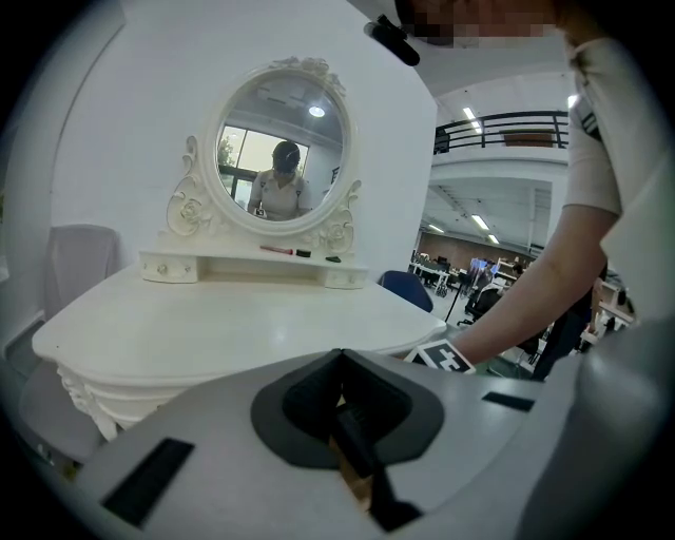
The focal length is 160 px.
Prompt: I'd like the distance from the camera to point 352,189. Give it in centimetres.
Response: Approx. 58.0 cm.

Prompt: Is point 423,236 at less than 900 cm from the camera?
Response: Yes.

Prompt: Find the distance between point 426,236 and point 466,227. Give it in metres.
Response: Approx. 1.494 m.

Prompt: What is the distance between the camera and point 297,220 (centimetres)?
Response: Approx. 53.3 cm.

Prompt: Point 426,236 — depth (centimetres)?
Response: Approx. 547.1 cm.

